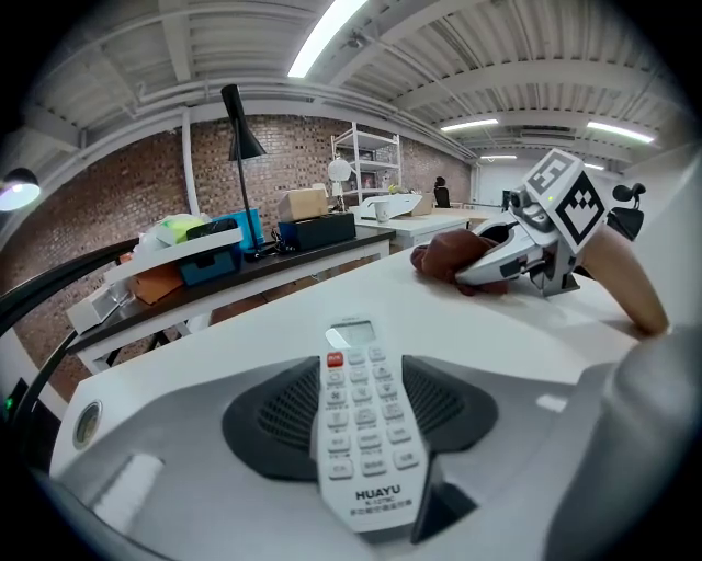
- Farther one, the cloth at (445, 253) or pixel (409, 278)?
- Pixel (409, 278) is the farther one.
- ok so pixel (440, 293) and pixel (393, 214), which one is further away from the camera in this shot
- The farther one is pixel (393, 214).
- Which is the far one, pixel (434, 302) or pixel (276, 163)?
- Pixel (276, 163) is further away.
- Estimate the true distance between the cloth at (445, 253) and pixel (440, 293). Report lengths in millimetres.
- 49 millimeters or so.
